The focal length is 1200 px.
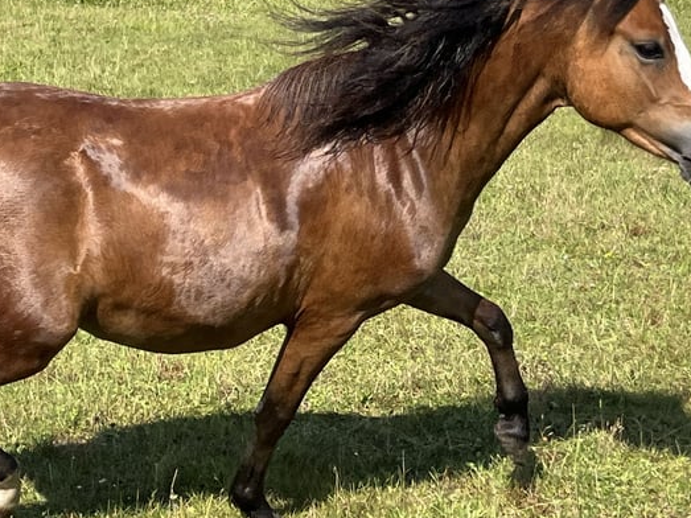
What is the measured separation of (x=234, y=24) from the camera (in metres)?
16.7

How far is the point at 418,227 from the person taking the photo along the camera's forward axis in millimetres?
4274

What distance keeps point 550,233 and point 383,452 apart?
135 inches

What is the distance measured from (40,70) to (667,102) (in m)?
10.0

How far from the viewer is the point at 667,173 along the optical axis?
9.95m

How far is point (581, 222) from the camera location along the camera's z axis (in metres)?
8.65

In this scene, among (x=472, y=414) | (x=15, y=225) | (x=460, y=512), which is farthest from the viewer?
(x=472, y=414)

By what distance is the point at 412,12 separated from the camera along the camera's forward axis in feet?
14.0

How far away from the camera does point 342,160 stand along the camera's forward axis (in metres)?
4.26

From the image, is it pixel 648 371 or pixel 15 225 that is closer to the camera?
pixel 15 225

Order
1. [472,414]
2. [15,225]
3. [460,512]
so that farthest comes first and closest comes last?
1. [472,414]
2. [460,512]
3. [15,225]

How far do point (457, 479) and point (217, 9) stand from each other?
13.8m

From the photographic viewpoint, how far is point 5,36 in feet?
48.1

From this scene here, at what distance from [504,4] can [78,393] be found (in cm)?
293

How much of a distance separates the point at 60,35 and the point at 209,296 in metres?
11.6

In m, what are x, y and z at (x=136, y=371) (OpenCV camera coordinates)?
(-1.07, 0.58, 6.17)

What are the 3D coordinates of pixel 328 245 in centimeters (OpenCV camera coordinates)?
(-6, -5, 424)

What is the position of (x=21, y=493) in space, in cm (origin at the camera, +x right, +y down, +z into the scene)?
(-129, 94, 480)

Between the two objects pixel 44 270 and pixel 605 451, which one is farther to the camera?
pixel 605 451

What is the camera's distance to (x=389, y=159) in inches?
169

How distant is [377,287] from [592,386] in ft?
7.18

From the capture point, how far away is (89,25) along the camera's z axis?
1583 cm
